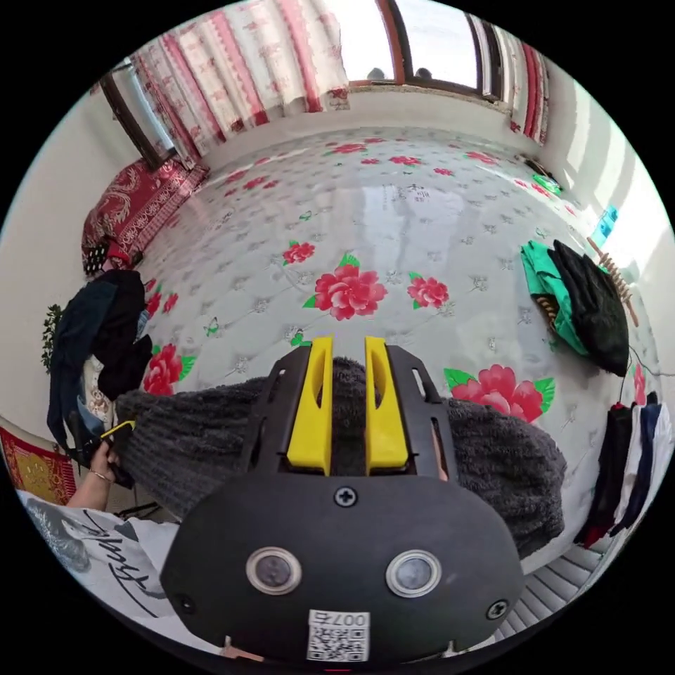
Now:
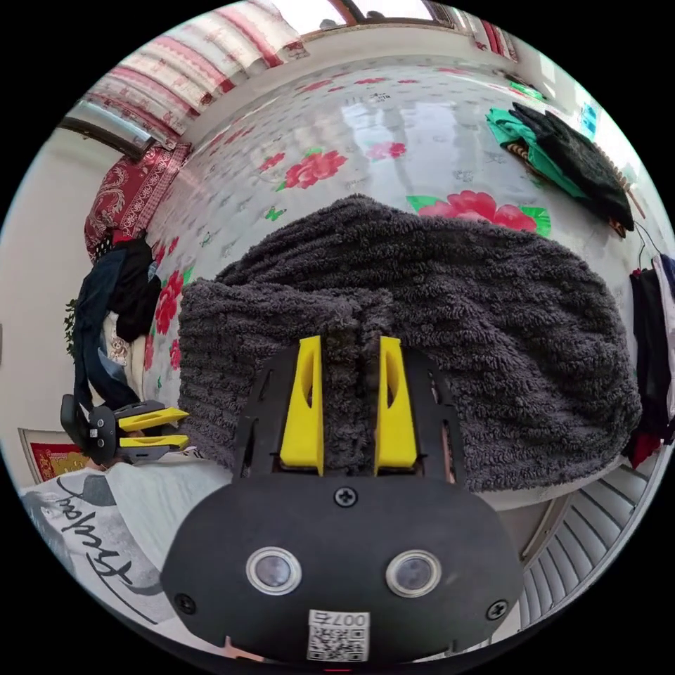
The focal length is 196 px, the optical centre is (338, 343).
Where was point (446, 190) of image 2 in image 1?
[479, 364]
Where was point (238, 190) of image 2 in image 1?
[256, 276]
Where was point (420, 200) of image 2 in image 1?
[454, 375]
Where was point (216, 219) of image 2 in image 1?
[227, 304]
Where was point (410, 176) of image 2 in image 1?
[449, 339]
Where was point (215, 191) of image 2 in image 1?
[227, 258]
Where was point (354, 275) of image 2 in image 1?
hidden
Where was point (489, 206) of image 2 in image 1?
[510, 384]
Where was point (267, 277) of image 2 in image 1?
hidden
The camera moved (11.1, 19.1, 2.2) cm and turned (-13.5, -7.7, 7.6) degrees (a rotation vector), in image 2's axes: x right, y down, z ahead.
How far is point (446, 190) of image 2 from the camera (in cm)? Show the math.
Match in image 1: (479, 364)
Lens distortion: too large to triangulate
Depth by eye ≈ 24.0 cm
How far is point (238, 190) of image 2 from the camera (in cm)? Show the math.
Match in image 1: (256, 276)
Lens distortion: too large to triangulate
Depth by eye ≈ 43.7 cm
